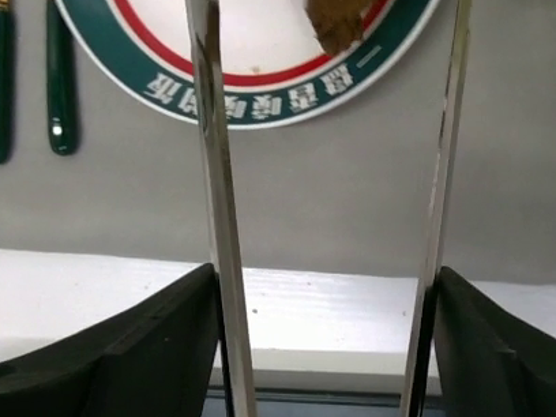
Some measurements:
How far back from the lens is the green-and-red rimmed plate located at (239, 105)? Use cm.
Roughly 26.7 cm.
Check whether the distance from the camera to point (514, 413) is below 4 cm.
No.
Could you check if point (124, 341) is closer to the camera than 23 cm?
Yes.
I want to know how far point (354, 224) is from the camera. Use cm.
Roughly 26.5 cm.
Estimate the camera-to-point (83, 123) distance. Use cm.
Roughly 30.3 cm.
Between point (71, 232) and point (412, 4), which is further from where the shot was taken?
Point (71, 232).
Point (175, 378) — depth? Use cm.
Roughly 11.3 cm.
